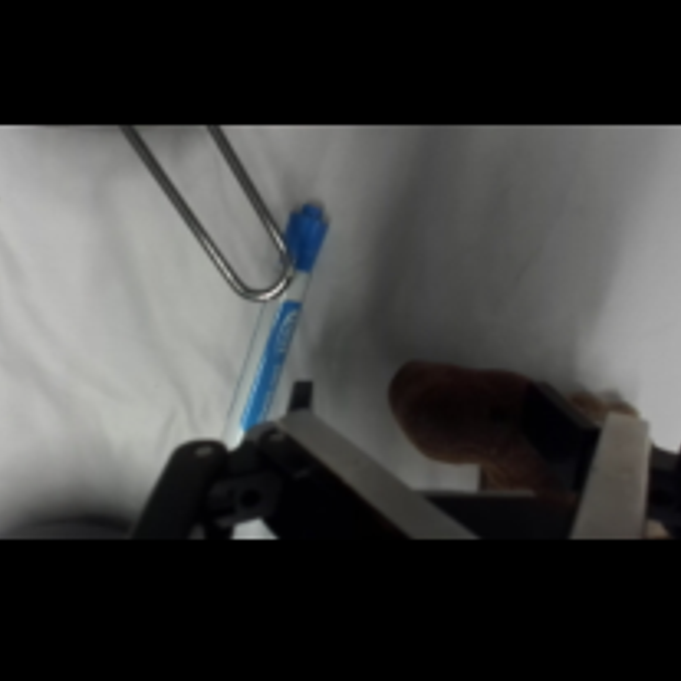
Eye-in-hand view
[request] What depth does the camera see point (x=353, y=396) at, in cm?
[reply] 20.5 cm
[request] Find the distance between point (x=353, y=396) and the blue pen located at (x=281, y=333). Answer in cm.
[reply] 5.1 cm
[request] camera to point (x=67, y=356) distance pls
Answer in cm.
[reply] 20.0 cm
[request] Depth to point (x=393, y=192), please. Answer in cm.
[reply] 18.7 cm
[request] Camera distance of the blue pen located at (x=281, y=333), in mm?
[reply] 185 mm
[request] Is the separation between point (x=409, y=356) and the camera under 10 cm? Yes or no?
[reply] No
